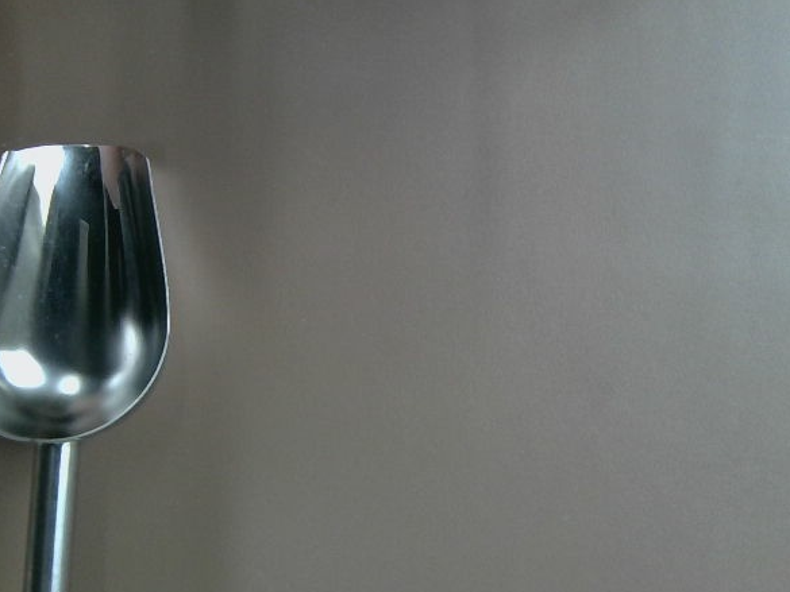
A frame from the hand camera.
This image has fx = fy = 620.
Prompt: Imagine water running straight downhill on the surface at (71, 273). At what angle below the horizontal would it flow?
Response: 8°

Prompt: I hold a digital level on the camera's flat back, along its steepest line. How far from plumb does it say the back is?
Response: 83°

